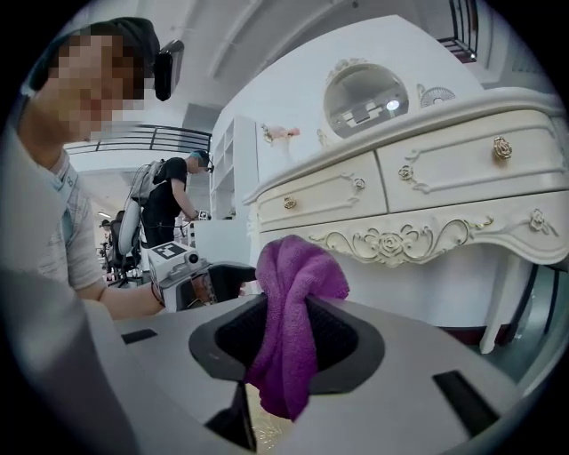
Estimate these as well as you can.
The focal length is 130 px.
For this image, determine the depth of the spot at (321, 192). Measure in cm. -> 28.6 centimeters.
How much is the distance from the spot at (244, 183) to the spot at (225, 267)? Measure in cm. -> 108.9 centimeters.
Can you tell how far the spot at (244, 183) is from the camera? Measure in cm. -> 117.1 centimeters.
